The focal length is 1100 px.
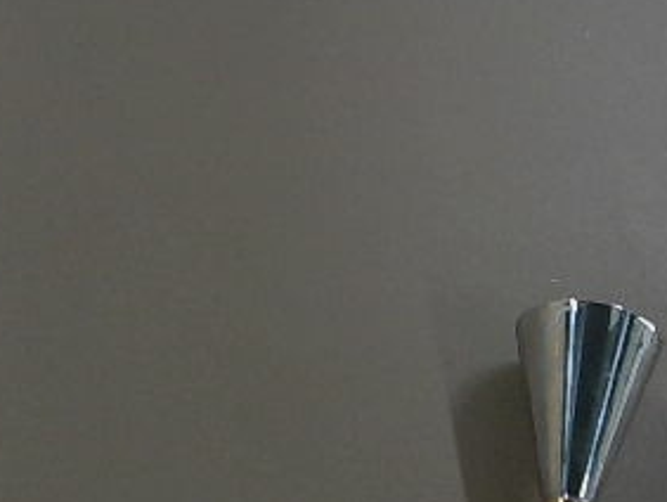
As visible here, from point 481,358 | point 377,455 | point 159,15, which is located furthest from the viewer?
point 159,15

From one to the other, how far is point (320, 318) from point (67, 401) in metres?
0.086

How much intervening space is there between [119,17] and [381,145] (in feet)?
0.370

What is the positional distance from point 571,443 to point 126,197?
0.173 m

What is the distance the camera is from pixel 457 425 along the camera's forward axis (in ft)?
1.176

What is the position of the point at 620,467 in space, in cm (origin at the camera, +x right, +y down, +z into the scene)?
(9.5, 7.2, 35.8)

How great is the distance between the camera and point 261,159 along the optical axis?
0.402 meters

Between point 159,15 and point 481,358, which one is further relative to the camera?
point 159,15

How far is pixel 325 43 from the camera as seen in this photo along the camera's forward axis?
0.434 meters

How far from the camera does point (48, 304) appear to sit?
362 millimetres

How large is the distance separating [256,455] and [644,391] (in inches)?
5.32

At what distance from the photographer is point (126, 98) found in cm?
40.8

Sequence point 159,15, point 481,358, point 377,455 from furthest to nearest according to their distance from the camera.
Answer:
point 159,15 > point 481,358 > point 377,455

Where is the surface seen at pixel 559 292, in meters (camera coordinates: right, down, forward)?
(0.081, 0.015, 0.390)

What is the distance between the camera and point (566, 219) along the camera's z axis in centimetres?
40.6

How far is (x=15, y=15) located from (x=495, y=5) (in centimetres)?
19.0

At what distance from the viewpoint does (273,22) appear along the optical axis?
43.7 centimetres

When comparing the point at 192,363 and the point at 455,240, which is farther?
the point at 455,240

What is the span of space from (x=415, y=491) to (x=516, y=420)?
0.044 metres

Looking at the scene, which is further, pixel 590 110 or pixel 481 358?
pixel 590 110

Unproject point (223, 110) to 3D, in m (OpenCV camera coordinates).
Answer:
(-0.041, -0.052, 0.412)

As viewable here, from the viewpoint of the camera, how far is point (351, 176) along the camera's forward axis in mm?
403

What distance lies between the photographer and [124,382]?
35.2cm
